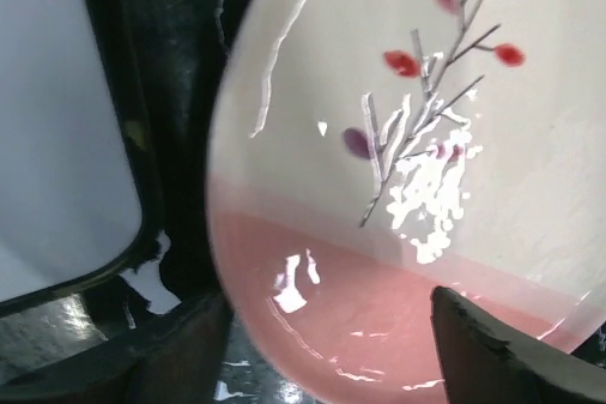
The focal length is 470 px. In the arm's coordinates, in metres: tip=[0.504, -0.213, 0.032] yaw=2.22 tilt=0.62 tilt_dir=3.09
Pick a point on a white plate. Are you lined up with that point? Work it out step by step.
White plate: at (559, 196)
Where the gripper would land, going straight down: (320, 281)
Gap right in the image ≈ 0.102 m
Gap up in the image ≈ 0.019 m
Image right, in the arm's axes = (cos(yaw), sin(yaw)) = (cos(2.22), sin(2.22)) = (-0.605, 0.797)
Image up, in the arm's axes = (-sin(yaw), cos(yaw)) = (-0.797, -0.605)
Move = gap right * image right + gap up * image up = 0.102 * (-0.605, 0.797) + 0.019 * (-0.797, -0.605) = (-0.077, 0.070) m
New position = tip + move = (0.504, -0.213) + (-0.077, 0.070) = (0.427, -0.143) m
Length of the move = sqrt((-0.077)^2 + 0.070^2) = 0.104 m
Lined up (within 0.02 m)? 0.104 >= 0.02, so no
